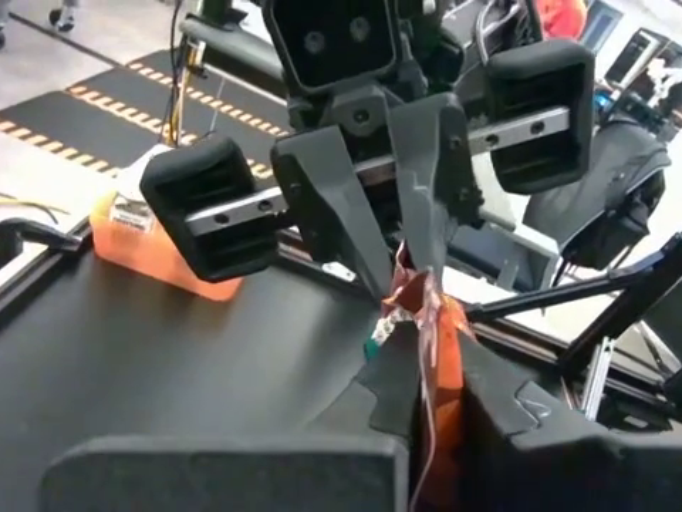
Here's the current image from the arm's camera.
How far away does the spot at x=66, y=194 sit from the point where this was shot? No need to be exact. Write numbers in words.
one hundred ninety-two centimetres

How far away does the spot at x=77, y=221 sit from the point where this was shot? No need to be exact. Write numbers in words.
fifty-eight centimetres

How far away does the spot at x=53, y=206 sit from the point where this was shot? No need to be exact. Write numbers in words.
one hundred eighty-four centimetres

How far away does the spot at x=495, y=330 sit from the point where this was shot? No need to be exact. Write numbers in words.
seventy-five centimetres

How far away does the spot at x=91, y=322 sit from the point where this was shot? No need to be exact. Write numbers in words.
fifty-one centimetres

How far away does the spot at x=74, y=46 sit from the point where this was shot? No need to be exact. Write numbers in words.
two hundred ninety-two centimetres

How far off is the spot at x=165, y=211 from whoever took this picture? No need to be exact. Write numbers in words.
nineteen centimetres

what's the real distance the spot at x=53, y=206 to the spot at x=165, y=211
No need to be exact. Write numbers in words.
one hundred ninety-four centimetres

